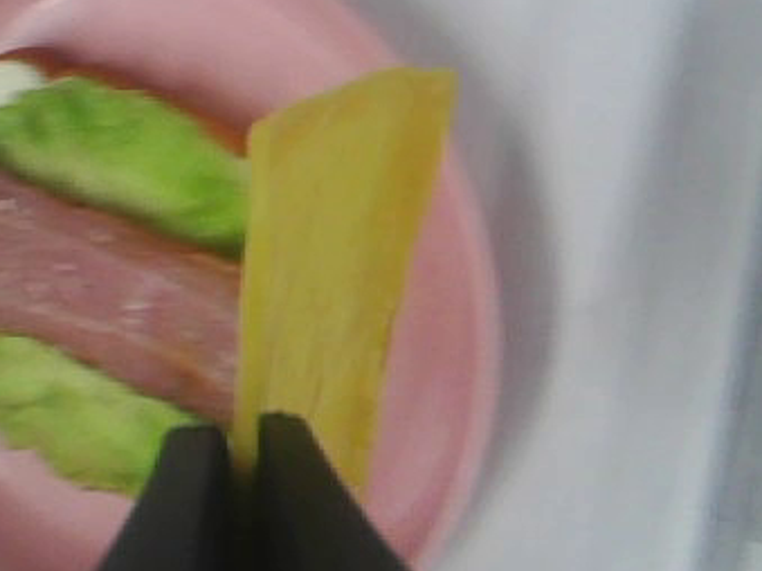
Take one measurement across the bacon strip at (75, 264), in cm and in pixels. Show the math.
Actual size ≈ 4.0 cm
Edge pixels: (47, 340), (95, 211)
Size in pixels = √((95 - 47)² + (340 - 211)²) = 138 px
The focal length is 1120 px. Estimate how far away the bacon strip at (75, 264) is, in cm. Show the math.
Depth = focal length · actual size / size in pixels = 1120 · 4.0 / 138 = 32.5 cm
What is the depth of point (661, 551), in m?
0.284
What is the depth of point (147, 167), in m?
0.302
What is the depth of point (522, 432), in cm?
29.6
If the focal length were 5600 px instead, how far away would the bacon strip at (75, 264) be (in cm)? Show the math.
Depth = focal length · actual size / size in pixels = 5600 · 4.0 / 138 = 162.3 cm
